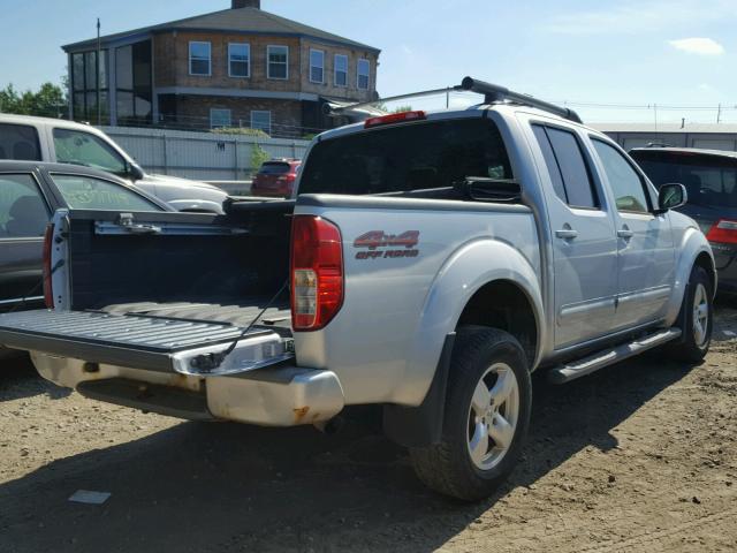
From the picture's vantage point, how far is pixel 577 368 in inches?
175

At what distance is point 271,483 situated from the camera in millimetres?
3996

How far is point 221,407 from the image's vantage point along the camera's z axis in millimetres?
3043

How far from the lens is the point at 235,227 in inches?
187

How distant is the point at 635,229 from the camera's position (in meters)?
5.27

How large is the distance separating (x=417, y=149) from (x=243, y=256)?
51.1 inches

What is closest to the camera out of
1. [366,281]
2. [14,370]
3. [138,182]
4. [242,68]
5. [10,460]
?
[366,281]

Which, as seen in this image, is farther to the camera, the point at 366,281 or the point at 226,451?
the point at 226,451

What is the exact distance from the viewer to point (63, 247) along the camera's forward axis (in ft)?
13.0

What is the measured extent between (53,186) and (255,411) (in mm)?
3703

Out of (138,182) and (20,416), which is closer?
(20,416)

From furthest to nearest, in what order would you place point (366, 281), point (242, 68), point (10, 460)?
1. point (242, 68)
2. point (10, 460)
3. point (366, 281)

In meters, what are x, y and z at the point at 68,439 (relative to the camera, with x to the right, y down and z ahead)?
(-1.86, 1.01, 4.68)

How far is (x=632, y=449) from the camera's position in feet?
14.9

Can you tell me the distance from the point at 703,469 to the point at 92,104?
4203cm

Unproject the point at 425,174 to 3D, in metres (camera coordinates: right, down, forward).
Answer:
(0.35, -0.63, 4.68)

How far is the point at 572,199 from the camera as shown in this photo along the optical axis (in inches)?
184

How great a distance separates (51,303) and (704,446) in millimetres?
3868

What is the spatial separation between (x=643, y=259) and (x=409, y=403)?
2814 mm

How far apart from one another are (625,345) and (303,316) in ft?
10.1

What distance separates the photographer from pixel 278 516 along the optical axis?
3582 mm

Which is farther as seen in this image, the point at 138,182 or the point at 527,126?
the point at 138,182

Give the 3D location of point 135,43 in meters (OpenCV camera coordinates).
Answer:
(-12.22, -12.22, 39.62)
